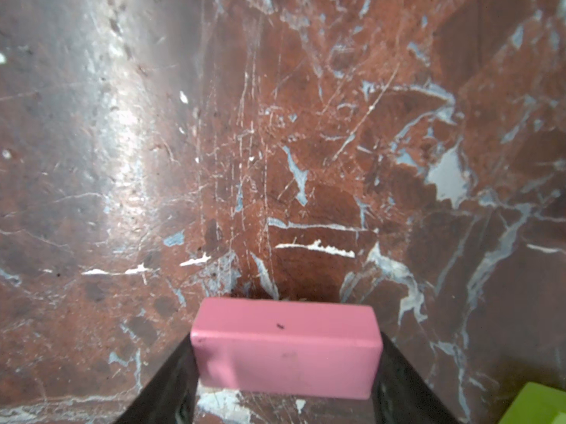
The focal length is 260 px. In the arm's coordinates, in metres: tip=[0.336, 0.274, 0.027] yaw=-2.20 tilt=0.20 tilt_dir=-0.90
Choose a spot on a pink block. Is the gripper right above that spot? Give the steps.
Pink block: at (286, 347)
Spot straight below the gripper: (285, 341)
Gap right in the picture ≈ 0.000 m
Gap up in the picture ≈ 0.009 m (as if seen from straight overhead; perspective puts the point's pixel below the landing spot)
Picture right, in the arm's axes = (cos(yaw), sin(yaw)) = (cos(-2.20), sin(-2.20)) = (-0.589, -0.808)
Picture up, in the arm's axes = (-sin(yaw), cos(yaw)) = (0.808, -0.589)
Move = gap right × picture right + gap up × picture up = 0.000 × (-0.589, -0.808) + 0.009 × (0.808, -0.589) = (0.007, -0.005) m
Target = tip + move = (0.336, 0.274) + (0.007, -0.005) = (0.343, 0.269) m
Distance to move = √(0.007² + (-0.005)²) = 0.009 m
Lined up (within 0.02 m)? 0.009 < 0.02, so yes
